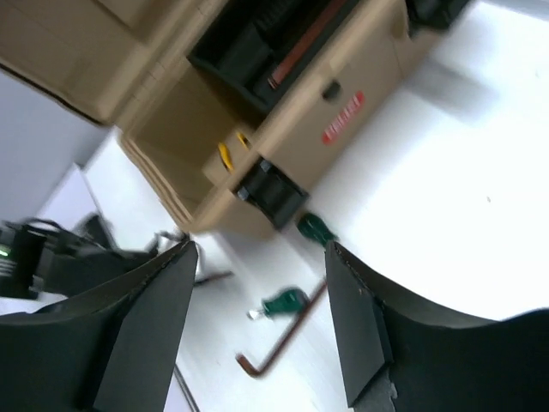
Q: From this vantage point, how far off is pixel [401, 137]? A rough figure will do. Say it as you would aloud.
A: Four hundred fifty-five millimetres.
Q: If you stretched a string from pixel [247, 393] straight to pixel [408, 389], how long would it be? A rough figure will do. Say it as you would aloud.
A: Four hundred sixty millimetres.
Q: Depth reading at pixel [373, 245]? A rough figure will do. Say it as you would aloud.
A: Four hundred thirty-four millimetres.
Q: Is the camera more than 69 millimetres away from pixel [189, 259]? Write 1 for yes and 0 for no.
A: 1
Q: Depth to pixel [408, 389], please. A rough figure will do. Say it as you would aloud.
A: Sixty-five millimetres.
